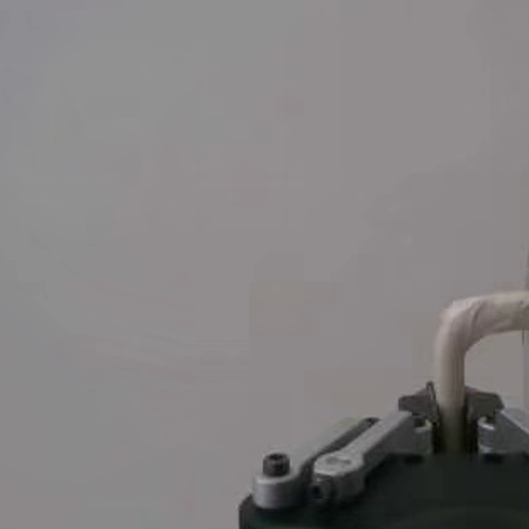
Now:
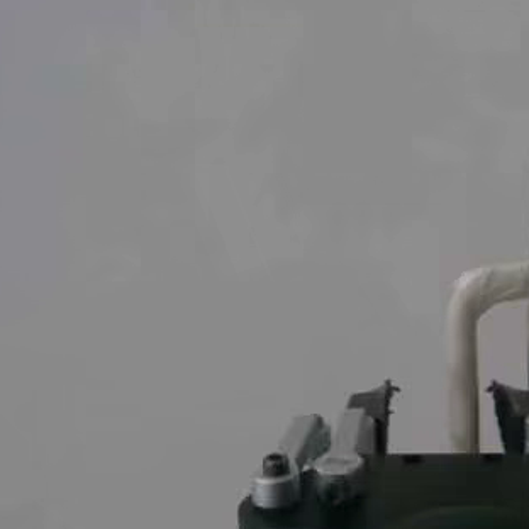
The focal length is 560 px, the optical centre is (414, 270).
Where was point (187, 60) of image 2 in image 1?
out of view
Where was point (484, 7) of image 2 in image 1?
out of view
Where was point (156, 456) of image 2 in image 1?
[382, 292]
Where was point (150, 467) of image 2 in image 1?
[375, 300]
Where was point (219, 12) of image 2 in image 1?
out of view
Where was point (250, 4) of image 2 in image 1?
out of view
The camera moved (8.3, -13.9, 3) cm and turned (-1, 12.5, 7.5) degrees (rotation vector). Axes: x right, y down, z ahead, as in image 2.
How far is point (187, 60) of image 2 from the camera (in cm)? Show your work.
In image 1: out of view, so can't triangulate
Depth by eye ≈ 54.2 cm
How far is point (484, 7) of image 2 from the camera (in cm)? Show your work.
In image 1: out of view, so can't triangulate
Depth by eye ≈ 56.0 cm
